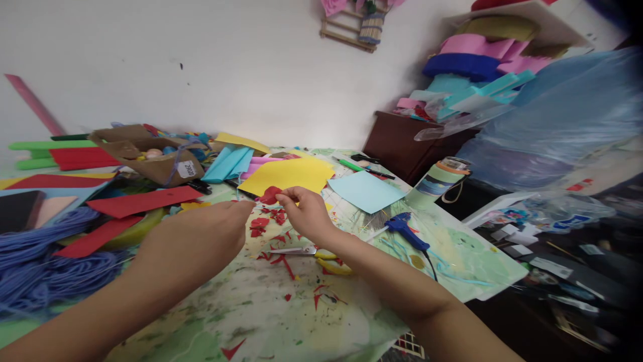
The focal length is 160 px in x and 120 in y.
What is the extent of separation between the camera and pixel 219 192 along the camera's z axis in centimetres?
45.5

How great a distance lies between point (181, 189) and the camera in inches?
16.04

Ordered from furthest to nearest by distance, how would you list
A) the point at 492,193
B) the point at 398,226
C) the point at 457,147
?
the point at 457,147, the point at 492,193, the point at 398,226

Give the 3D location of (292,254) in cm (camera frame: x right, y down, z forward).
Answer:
(-6.3, 19.1, 31.3)

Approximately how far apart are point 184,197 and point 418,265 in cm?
56.2

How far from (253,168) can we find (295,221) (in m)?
0.37

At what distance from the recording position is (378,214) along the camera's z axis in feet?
1.46

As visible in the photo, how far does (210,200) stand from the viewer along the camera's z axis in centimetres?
42.1

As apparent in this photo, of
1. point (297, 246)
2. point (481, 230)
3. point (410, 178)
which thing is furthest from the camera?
point (481, 230)

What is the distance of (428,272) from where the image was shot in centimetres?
32.5

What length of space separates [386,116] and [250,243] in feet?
2.71

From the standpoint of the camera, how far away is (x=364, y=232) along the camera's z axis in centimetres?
38.7

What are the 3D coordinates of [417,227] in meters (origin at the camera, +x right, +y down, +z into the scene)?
(0.259, 0.165, 0.434)

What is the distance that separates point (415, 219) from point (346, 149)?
0.65 m

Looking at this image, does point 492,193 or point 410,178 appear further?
point 410,178

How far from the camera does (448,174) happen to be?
1.356ft

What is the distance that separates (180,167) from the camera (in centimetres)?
42.0

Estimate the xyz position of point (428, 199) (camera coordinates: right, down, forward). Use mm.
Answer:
(350, 78, 525)

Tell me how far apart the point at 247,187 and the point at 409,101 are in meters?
0.81

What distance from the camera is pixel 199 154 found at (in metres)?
0.52

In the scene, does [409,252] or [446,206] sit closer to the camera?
[409,252]

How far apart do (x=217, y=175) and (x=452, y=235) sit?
71.6 centimetres
